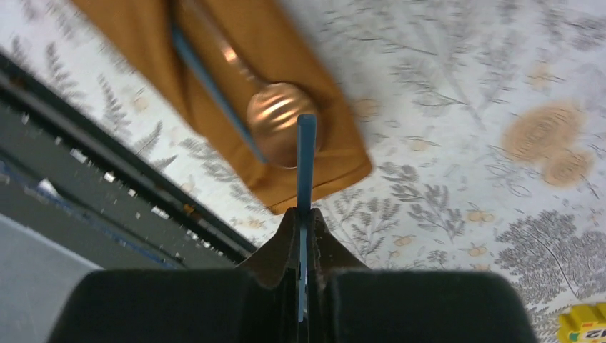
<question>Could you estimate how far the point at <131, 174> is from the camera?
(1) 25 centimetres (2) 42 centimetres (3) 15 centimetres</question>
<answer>1</answer>
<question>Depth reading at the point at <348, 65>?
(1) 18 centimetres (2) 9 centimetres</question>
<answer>1</answer>
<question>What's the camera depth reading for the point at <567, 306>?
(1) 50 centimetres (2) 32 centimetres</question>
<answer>2</answer>
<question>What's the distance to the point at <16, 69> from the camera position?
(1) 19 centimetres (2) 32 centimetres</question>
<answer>1</answer>
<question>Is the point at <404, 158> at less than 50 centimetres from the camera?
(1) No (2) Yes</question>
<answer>2</answer>
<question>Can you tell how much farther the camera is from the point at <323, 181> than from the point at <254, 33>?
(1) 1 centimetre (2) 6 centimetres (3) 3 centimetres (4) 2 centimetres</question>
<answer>3</answer>
